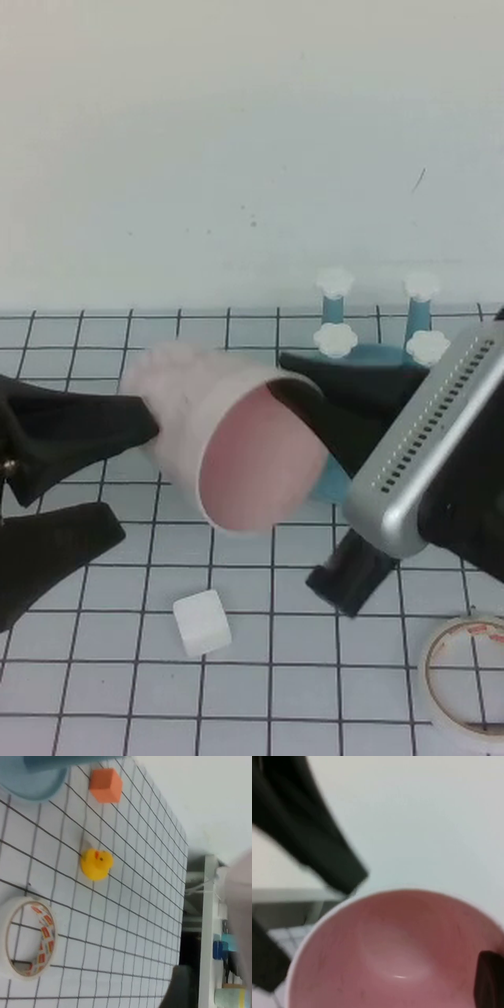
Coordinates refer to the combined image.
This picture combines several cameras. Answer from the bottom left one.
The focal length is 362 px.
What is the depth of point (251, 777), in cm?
76.1
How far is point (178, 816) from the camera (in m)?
0.942
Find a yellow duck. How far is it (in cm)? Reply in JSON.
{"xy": [96, 863], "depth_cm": 51.5}
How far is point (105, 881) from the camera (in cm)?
59.0
